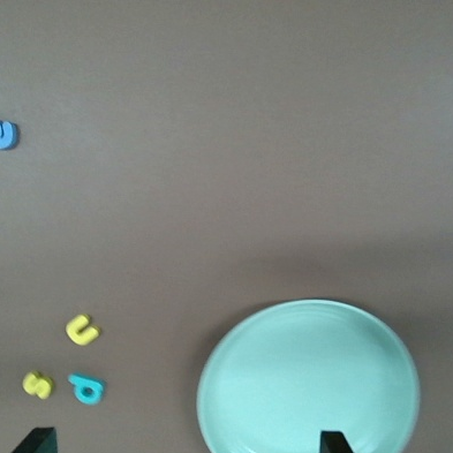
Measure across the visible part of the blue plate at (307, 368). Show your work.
Actual span ≈ 20.0 cm
Edge pixels: (203, 435), (412, 360)
Span in the image = √((412 − 203)² + (435 − 360)²) = 222 px
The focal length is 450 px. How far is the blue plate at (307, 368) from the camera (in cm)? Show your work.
Depth = focal length × actual span / span in the image = 450 × 20.0 / 222 = 40.5 cm
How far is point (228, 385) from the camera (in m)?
0.417
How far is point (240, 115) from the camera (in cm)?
37.6
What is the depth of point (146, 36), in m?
0.363
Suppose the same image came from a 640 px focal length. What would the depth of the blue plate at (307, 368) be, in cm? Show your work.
Depth = focal length × actual span / span in the image = 640 × 20.0 / 222 = 57.7 cm
